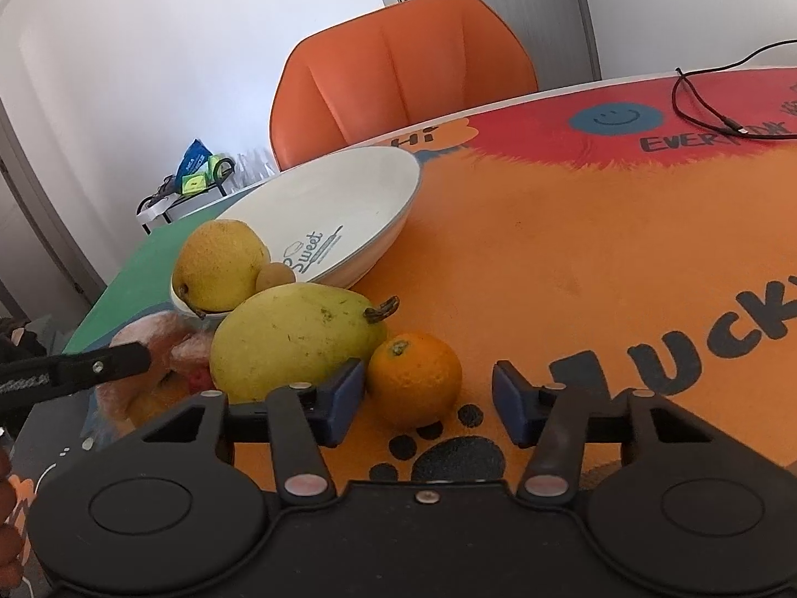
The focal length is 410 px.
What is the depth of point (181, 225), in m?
0.499
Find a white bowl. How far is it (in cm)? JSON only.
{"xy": [331, 213], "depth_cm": 32.7}
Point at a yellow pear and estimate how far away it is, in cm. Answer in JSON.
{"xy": [218, 262], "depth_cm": 22.4}
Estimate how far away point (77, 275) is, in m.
2.036
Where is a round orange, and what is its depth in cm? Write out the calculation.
Position in the image: (414, 374)
Edge pixels: (374, 401), (457, 356)
Size in pixels = sqrt((457 - 374)**2 + (401 - 356)**2) = 94 px
True size ~ 3.7 cm
Depth = focal length * true size / size in pixels = 410 * 3.7 / 94 = 16.1 cm
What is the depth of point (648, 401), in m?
0.080
